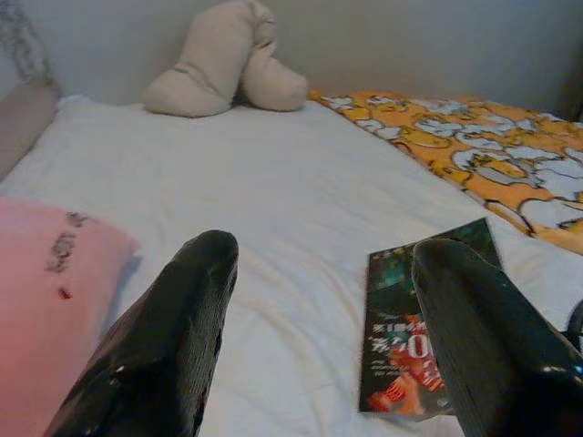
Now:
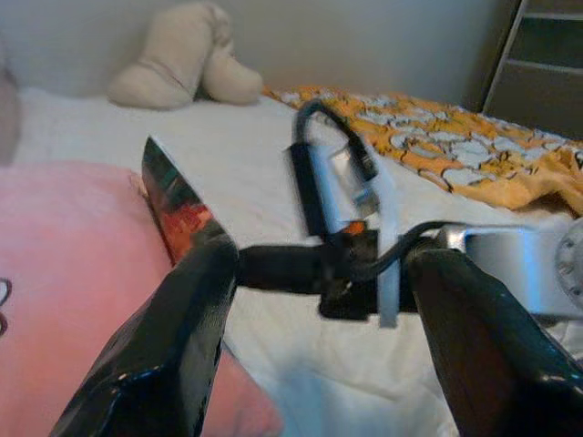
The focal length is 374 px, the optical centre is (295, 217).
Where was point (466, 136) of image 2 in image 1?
[558, 152]
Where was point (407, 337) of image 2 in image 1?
out of view
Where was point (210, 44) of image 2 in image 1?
[250, 45]
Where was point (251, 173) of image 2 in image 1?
[267, 199]
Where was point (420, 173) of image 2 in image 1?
[488, 205]
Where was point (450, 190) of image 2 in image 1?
[530, 233]
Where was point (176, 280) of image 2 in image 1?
on the gripper
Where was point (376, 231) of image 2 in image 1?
out of view
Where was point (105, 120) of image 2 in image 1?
[128, 130]
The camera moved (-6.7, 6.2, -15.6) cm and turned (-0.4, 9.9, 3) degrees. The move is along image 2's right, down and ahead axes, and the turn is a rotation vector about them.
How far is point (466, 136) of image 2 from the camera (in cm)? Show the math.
Same point in image 1: (558, 152)
Lens distortion: small
Without the rotation = (558, 152) rotated by (0.4, -9.9, -3) degrees = (468, 145)
Shift in y = 145 − 136 = 9 px, too small to triangulate
Depth by eye ≈ 120.2 cm
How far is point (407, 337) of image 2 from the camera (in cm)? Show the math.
Same point in image 1: out of view, so can't triangulate
Depth by eye ≈ 42.2 cm
